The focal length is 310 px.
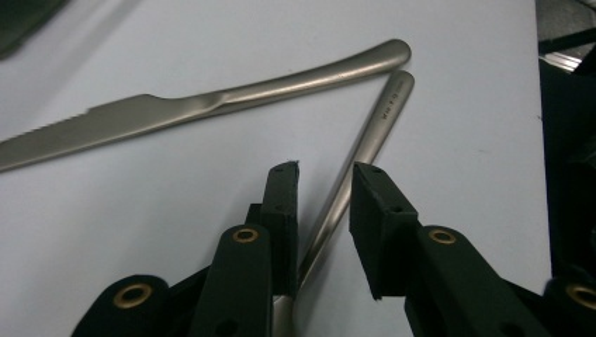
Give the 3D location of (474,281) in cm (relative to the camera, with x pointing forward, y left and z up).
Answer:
(5.7, -3.3, -2.1)

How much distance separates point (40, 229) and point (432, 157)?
168mm

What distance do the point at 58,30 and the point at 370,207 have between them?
0.182 meters

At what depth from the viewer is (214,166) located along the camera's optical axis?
0.438 ft

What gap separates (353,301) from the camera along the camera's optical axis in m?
0.115

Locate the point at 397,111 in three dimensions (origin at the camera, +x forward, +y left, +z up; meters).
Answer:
(0.155, -0.050, 0.029)

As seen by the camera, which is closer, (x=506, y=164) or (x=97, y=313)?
(x=97, y=313)

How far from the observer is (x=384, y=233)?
74mm

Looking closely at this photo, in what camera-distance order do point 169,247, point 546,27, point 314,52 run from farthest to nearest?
point 546,27, point 314,52, point 169,247

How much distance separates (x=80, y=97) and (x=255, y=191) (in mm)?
95

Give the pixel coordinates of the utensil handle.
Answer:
(347, 172)

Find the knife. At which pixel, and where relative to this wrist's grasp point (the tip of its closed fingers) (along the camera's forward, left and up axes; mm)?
(211, 106), offset (28, 50, 37)

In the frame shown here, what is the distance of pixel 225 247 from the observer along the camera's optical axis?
66 millimetres

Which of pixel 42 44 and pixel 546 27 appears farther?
pixel 546 27

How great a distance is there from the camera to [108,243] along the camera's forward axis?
11.6cm

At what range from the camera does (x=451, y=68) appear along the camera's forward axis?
17.4 cm

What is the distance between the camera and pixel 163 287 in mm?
59

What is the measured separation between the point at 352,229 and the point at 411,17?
6.14 inches

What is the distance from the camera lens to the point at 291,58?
0.542 feet
